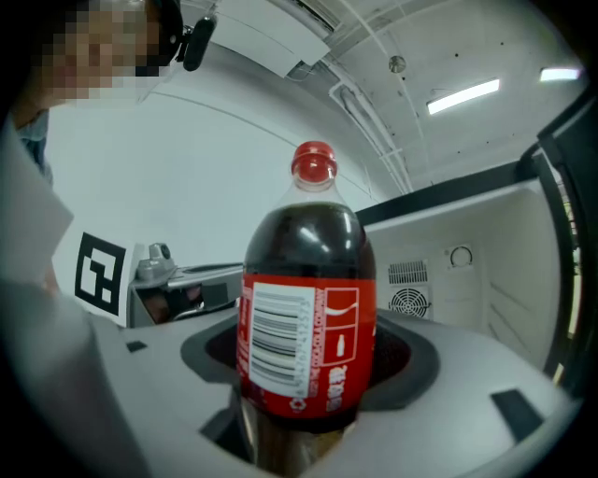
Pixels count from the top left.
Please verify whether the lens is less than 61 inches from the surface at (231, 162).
yes

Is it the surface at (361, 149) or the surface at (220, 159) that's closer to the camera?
the surface at (220, 159)

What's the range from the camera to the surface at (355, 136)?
90.5 inches

